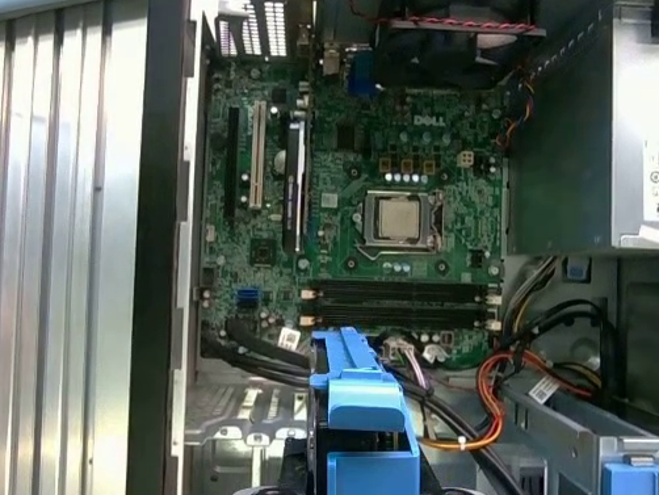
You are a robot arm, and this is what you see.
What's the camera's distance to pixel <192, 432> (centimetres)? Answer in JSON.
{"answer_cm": 28.6}

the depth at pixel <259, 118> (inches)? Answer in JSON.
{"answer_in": 16.3}

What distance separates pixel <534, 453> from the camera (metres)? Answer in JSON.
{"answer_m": 0.353}

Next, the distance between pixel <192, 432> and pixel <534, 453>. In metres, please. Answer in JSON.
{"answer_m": 0.231}

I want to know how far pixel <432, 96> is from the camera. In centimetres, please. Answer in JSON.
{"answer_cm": 43.3}

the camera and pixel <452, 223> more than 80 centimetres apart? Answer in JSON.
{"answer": false}

